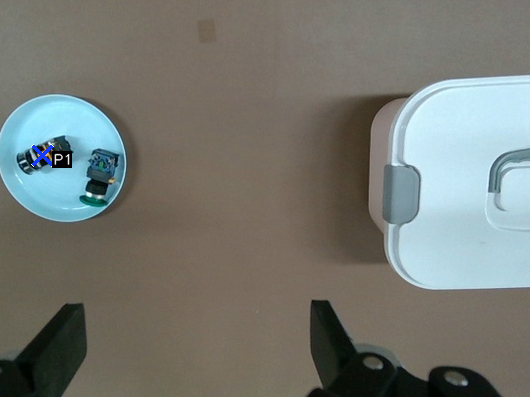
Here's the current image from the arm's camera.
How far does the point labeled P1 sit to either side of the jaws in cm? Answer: left: 23.9
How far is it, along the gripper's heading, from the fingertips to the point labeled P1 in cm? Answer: 36.1
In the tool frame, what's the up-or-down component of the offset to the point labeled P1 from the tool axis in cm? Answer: up: 4.4
